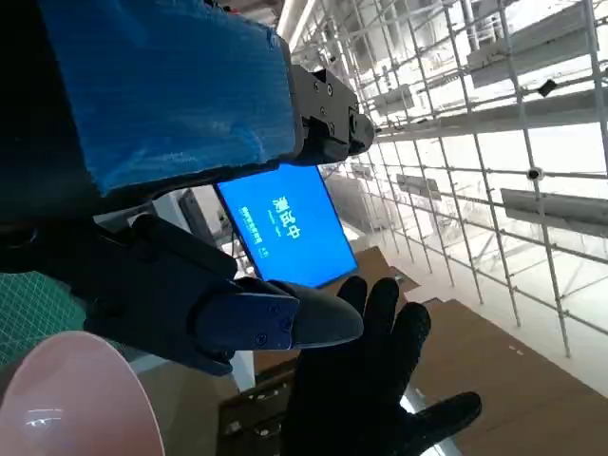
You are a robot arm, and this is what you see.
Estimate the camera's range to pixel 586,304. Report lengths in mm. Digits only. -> 2909
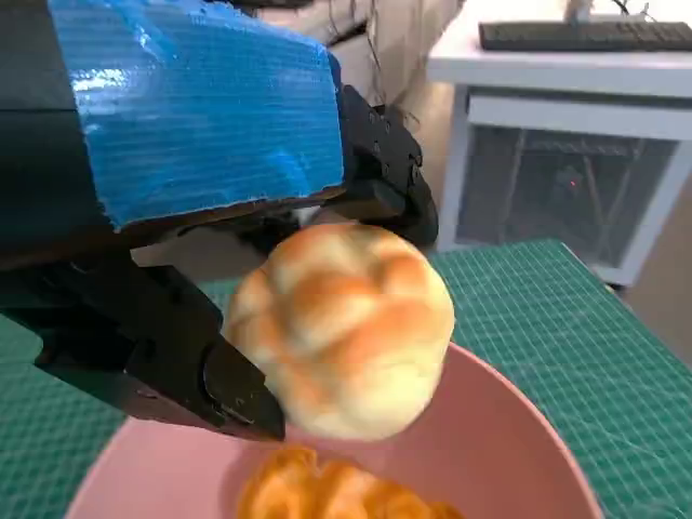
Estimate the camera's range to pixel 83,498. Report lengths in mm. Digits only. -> 157
